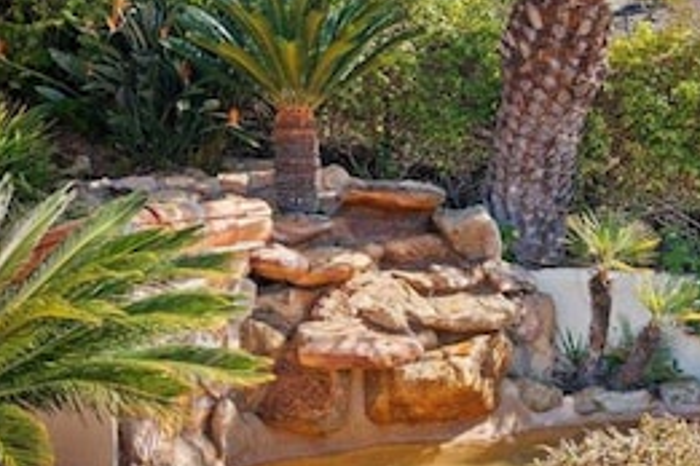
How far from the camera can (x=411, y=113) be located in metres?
9.53

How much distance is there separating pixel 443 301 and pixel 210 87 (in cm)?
303

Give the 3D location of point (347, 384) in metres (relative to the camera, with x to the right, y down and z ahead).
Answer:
(-0.01, 1.05, 6.92)

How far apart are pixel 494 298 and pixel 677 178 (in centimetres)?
249

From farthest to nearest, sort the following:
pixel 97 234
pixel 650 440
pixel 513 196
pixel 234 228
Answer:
pixel 513 196
pixel 234 228
pixel 97 234
pixel 650 440

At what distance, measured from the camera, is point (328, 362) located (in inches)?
265

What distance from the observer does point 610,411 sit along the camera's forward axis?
24.5 ft

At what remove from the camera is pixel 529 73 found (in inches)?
326

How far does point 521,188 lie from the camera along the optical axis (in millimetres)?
8528

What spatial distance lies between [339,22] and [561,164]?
233cm

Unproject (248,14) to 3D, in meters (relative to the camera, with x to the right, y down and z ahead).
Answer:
(-0.79, -1.70, 7.55)

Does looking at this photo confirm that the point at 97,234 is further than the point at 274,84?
No

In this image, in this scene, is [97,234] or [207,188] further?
[207,188]

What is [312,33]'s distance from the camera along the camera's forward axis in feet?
24.6

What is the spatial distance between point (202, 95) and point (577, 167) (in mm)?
3557

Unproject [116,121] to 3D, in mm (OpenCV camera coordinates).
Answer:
(-2071, -997, 8743)

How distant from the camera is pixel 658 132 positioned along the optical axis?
857cm

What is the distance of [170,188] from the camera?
752 centimetres

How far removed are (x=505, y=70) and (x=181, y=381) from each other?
524 centimetres

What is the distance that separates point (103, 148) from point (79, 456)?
4.32 meters

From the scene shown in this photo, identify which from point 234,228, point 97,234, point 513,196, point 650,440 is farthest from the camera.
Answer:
point 513,196

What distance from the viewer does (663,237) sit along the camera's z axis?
8.89 meters

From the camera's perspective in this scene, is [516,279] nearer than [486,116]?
Yes
